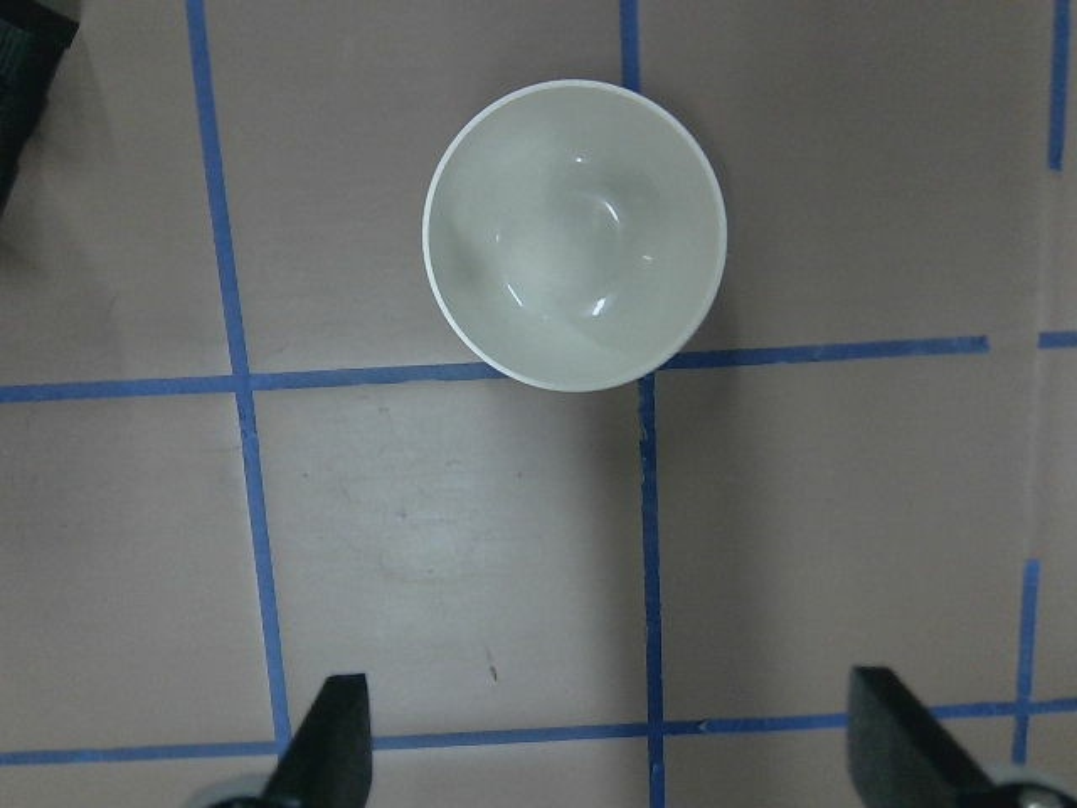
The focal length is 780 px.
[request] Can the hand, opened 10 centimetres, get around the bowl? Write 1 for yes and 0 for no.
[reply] 0
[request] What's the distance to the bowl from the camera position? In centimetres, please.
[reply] 45.6 centimetres
